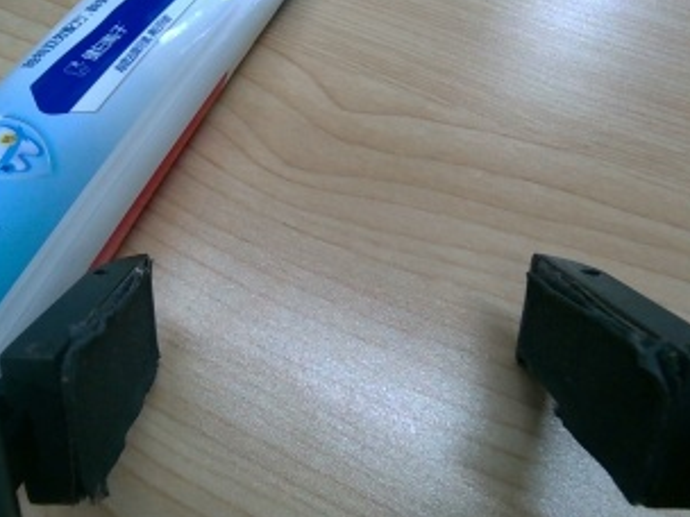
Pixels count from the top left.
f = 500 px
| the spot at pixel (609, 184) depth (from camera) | 134 mm |
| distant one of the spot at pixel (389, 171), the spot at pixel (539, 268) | the spot at pixel (389, 171) |
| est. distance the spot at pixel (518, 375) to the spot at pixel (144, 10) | 120 mm |
